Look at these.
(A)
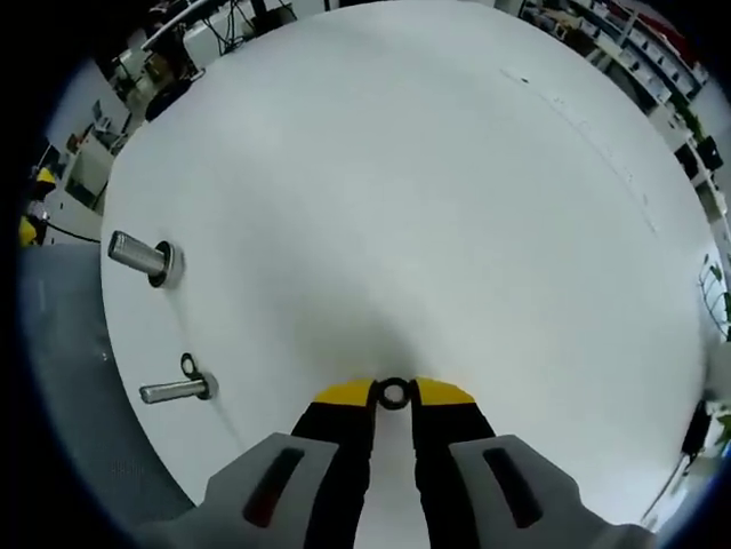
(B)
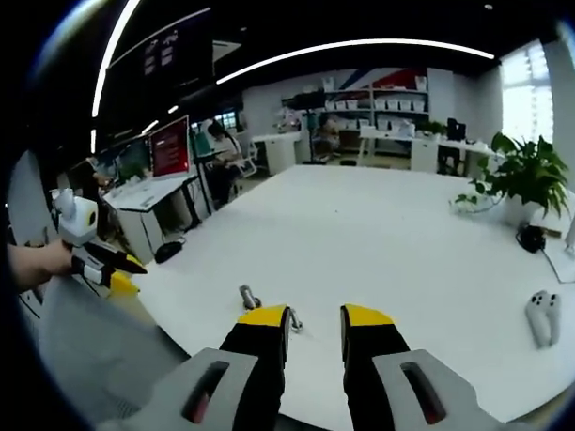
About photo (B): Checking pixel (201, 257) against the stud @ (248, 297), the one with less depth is the stud @ (248, 297).
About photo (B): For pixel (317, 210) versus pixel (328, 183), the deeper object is pixel (328, 183).
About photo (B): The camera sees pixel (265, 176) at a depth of 4.18 m.
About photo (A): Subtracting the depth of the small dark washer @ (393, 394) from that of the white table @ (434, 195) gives 0.04 m.
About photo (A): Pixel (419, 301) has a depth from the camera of 0.14 m.
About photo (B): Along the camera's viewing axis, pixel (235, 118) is 5.71 m out.
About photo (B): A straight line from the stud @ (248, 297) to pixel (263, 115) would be 6.76 m long.
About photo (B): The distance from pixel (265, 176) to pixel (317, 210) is 3.63 m.
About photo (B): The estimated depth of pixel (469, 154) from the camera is 2.25 m.
